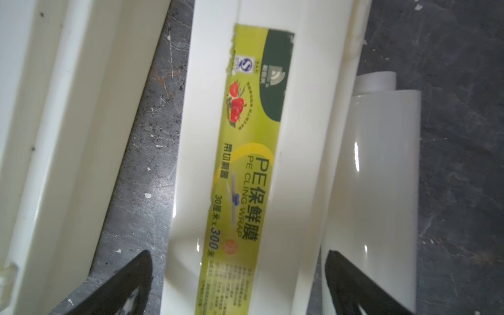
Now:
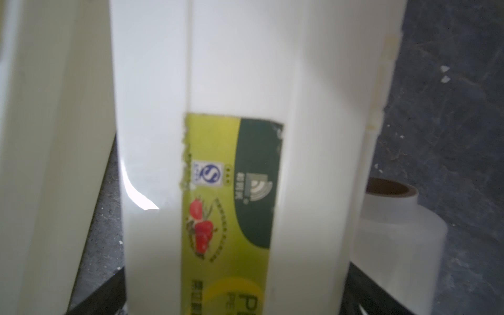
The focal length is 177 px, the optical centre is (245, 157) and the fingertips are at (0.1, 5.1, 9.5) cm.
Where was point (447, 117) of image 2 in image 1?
[425, 39]
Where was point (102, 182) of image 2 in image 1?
[136, 114]
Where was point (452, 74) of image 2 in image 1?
[423, 3]
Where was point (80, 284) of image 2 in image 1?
[112, 212]
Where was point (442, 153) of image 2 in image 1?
[425, 71]
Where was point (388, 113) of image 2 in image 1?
[372, 39]
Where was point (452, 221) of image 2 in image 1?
[443, 134]
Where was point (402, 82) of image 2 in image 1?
[381, 12]
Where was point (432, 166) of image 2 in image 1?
[418, 83]
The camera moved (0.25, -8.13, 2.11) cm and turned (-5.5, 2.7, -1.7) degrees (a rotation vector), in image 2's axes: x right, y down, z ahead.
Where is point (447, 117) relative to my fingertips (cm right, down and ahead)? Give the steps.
Same point in image 1: (425, 39)
Lens distortion: small
With the camera's turn undone = (425, 39) rotated by (5.5, -2.7, 1.7) degrees = (424, 25)
Disparity in y = 25 − 117 = -92 px
Pixels from centre = 25 − 157 = -132 px
Depth = (focal length × move down − pixels from centre × move ahead) ÷ disparity = (177 × (-8.13) − (-132) × 2.11) ÷ (-92) = (-1439.01 − (-278.52)) ÷ (-92) = -1160.49 ÷ (-92) = 12.6 cm
Right of the camera ≈ 14.5 cm
Down from the camera ≈ -2.7 cm
From the fingertips = (right, down, depth) − fingertips = (14.5, -2.7, 12.6) − (0.1, 5.1, 9.5) = (14.4, -7.8, 3.1) cm
Between the fingers? no
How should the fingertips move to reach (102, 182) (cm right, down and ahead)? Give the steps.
Same point in image 1: (136, 114)
Lens distortion: small
With the camera's turn undone = (136, 114) rotated by (5.5, -2.7, 1.7) degrees = (122, 90)
Disparity in y = 90 − 182 = -92 px
Pixels from centre = 90 − 157 = -67 px
Depth = (focal length × move down − pixels from centre × move ahead) ÷ disparity = (177 × (-8.13) − (-67) × 2.11) ÷ (-92) = (-1439.01 − (-141.37)) ÷ (-92) = -1297.64 ÷ (-92) = 14.1 cm
Right of the camera = (x − centre x) × depth ÷ focal length = (102 − 245) × 14.1 ÷ 177 = -11.4 cm
Down from the camera = (y − centre y) × depth ÷ focal length = (182 − 157) × 14.1 ÷ 177 = 2.0 cm
From the fingertips = (right, down, depth) − fingertips = (-11.4, 2.0, 14.1) − (0.1, 5.1, 9.5) = (-11.5, -3.1, 4.6) cm
Between the fingers? no
